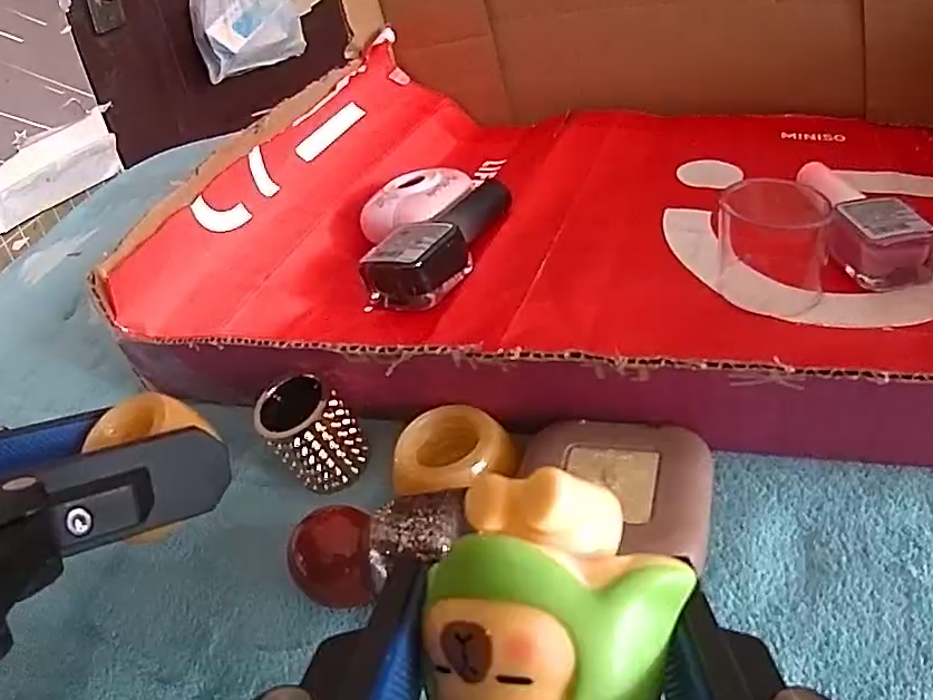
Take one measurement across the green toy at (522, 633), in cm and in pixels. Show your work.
True span ≈ 3.6 cm
Opposite edges: (424, 604), (662, 676)
Span in pixels = √((662 - 424)² + (676 - 604)²) = 249 px
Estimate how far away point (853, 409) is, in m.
0.15
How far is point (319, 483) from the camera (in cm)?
19.6
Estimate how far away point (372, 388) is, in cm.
19.6
